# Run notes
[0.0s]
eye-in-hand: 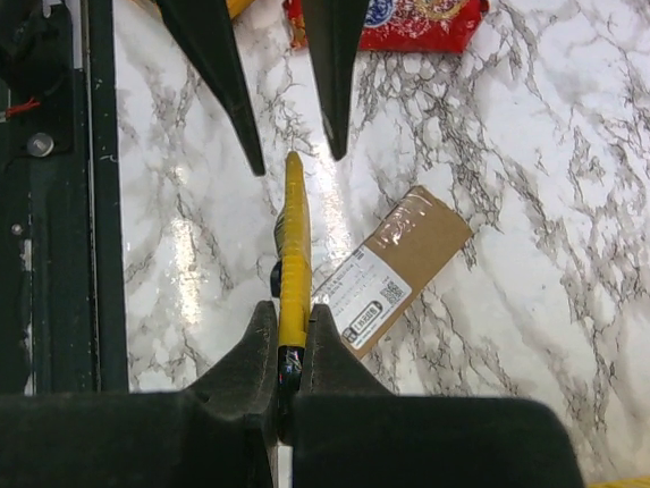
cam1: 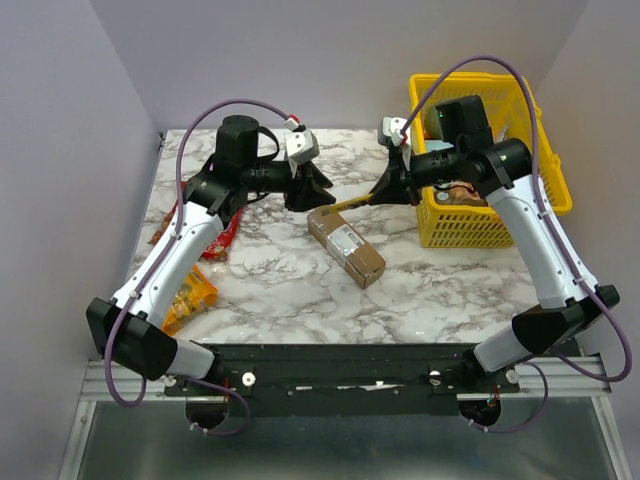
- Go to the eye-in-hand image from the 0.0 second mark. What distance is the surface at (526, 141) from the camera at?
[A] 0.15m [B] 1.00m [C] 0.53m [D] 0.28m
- [C]
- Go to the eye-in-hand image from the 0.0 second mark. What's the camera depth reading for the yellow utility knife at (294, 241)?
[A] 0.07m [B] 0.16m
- [B]
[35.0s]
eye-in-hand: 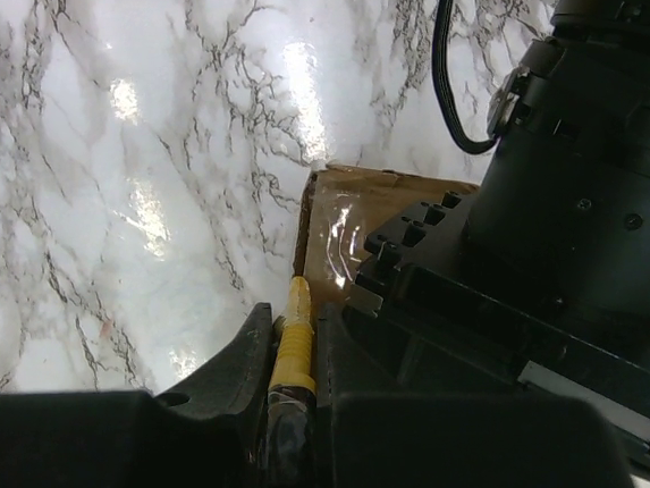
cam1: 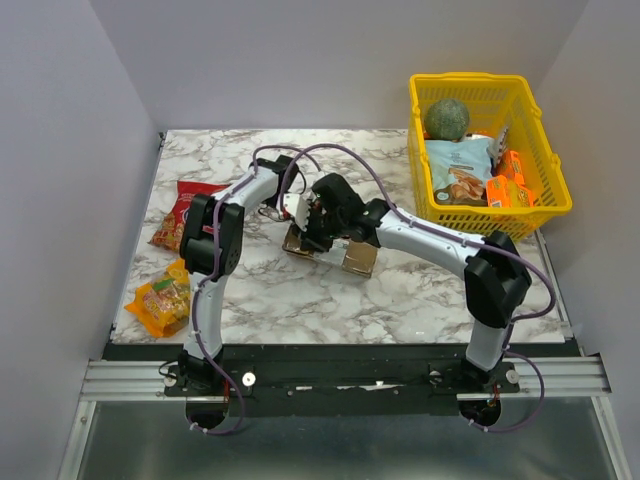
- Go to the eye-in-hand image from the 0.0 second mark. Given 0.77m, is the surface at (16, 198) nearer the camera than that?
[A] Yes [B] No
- [A]
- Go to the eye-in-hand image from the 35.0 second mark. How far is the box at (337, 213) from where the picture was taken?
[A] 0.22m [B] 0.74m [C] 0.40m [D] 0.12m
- [A]
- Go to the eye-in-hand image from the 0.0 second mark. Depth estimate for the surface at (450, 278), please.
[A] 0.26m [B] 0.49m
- [B]
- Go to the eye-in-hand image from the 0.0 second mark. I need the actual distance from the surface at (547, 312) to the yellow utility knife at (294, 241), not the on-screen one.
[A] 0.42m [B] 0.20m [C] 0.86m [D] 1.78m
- [A]
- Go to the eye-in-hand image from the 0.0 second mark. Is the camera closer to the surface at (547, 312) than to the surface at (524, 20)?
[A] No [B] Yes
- [B]
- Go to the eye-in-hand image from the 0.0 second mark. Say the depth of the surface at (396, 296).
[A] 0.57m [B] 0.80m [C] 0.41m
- [C]
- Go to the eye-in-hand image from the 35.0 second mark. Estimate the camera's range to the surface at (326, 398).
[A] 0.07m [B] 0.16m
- [A]
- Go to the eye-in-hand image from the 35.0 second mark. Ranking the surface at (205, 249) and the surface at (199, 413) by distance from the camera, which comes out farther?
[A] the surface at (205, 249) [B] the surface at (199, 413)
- [A]
